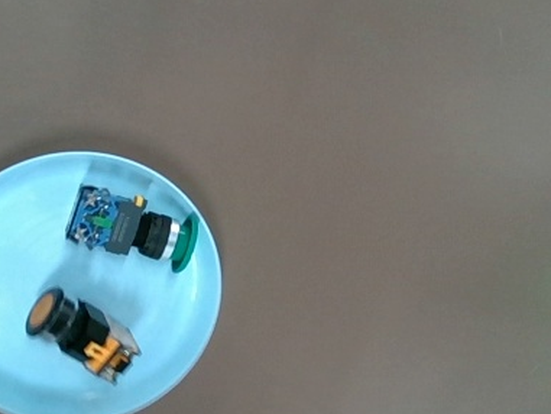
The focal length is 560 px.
Question: Would the surface at <214, 348> be farther from the viewpoint than the surface at <77, 175>?
Answer: Yes

Question: What's the camera's distance to the surface at <16, 184>? Tell me briefly.
Answer: Estimated at 12.9 inches.

Question: Estimate depth: the surface at <327, 120>. Tell me briefly.
Answer: It's 16.0 inches away.

Question: Estimate the distance from the camera to the surface at <148, 62>. Tell me briefly.
Answer: Roughly 13.8 inches.

Question: What's the range from the camera to the surface at <47, 245>? Tell me briefly.
Answer: That's 13.6 inches.

